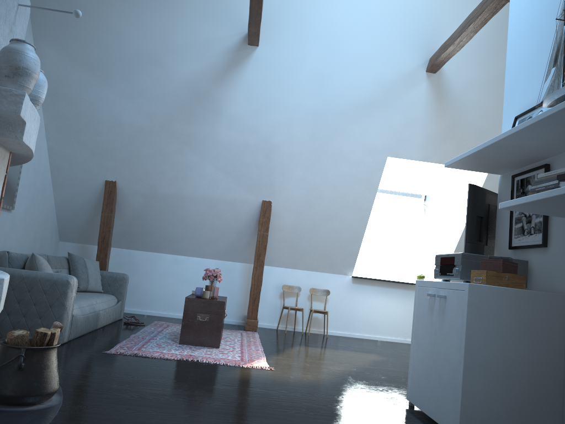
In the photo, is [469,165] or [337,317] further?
[337,317]

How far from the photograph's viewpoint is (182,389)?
10.8 ft

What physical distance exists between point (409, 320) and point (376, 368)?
117 inches

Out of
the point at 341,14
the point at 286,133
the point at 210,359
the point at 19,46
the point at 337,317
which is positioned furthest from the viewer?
the point at 337,317

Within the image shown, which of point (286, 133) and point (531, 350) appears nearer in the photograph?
point (531, 350)

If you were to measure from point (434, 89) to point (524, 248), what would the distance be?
324 centimetres

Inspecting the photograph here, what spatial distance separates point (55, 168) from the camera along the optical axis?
6774mm

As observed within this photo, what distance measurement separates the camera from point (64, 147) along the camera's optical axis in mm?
6602

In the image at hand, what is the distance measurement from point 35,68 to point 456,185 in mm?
6602

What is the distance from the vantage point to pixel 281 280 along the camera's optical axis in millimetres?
7713

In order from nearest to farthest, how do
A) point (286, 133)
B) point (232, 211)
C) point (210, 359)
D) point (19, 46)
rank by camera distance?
point (19, 46), point (210, 359), point (286, 133), point (232, 211)

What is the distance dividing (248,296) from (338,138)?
2.86 m

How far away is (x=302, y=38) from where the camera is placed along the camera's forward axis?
5790mm

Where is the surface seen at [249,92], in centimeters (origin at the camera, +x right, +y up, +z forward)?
(-41, 150, 616)

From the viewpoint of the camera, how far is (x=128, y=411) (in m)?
2.71

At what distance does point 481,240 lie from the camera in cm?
387

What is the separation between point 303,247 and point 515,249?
4.21 metres

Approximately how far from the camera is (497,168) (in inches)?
146

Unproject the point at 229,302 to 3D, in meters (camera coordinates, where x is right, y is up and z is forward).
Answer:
(-0.82, -1.41, 7.60)

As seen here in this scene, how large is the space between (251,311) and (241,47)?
3.63 metres

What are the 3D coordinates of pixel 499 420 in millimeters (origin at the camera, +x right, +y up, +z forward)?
(1251, -1200, 2819)

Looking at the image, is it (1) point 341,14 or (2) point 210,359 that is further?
(1) point 341,14

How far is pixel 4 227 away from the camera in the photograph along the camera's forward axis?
571 centimetres
